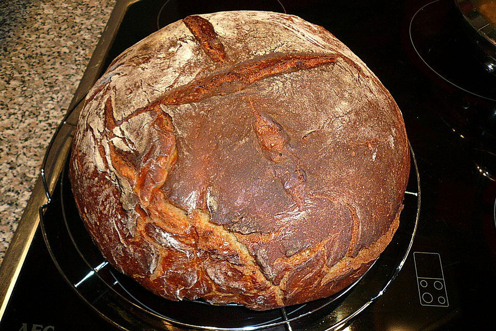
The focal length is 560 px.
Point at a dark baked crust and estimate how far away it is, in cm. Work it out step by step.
Location: (240, 161)
Edge pixels: (72, 151), (408, 171)
Size in the image = sqrt((408 - 72)^2 + (171 - 151)^2) = 337 px
Actual size ≈ 28.0 cm
Depth = focal length * actual size / size in the image = 560 * 28.0 / 337 = 46.5 cm
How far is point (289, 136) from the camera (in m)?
0.46
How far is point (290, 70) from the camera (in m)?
0.49
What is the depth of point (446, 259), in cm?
57.2
